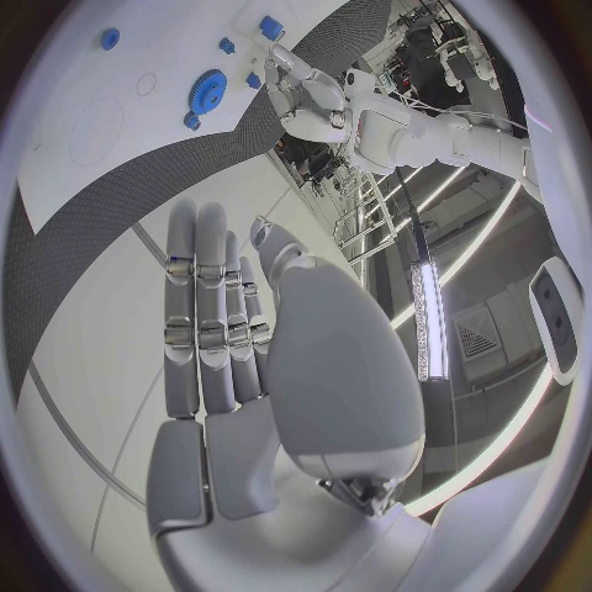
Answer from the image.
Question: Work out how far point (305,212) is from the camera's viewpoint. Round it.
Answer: Approximately 1.5 meters.

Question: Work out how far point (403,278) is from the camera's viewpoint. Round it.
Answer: Approximately 2.7 meters.

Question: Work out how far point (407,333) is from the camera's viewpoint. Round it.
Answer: Approximately 2.2 meters.

